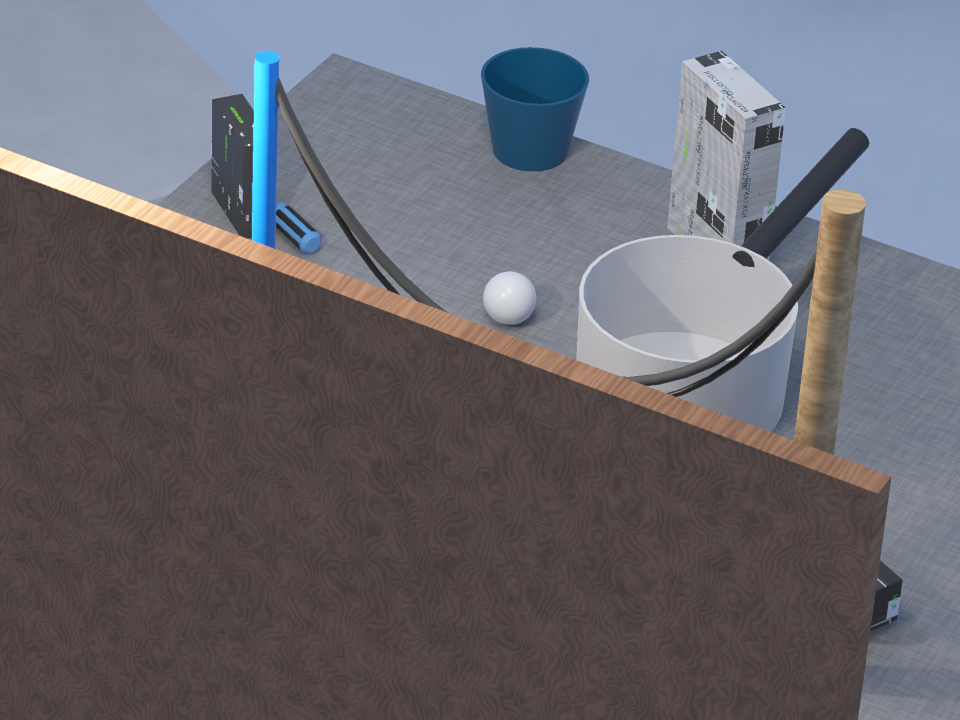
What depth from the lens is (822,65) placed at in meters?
5.196

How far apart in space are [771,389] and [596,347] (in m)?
0.140

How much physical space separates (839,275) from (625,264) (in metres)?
0.514

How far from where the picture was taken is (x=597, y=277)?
3150mm

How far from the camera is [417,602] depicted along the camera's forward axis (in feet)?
8.829

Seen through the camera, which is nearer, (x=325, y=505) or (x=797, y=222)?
(x=325, y=505)

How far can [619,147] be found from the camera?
16.464 ft

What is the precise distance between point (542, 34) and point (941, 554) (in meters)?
2.293

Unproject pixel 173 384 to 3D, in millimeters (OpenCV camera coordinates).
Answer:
(-207, 17, 2701)

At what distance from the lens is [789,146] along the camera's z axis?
5.038 metres

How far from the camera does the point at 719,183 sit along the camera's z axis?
128.06 inches

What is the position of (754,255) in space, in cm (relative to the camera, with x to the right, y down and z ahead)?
(21.6, -8.2, 315.9)

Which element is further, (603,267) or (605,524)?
(603,267)

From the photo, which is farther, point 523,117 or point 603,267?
point 523,117

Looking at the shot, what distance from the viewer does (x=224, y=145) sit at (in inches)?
129.90

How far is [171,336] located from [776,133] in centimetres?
71.6

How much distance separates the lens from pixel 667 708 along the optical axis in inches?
103.31

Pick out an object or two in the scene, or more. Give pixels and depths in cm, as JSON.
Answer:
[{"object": "screwdriver", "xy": [297, 229], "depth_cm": 328.9}]
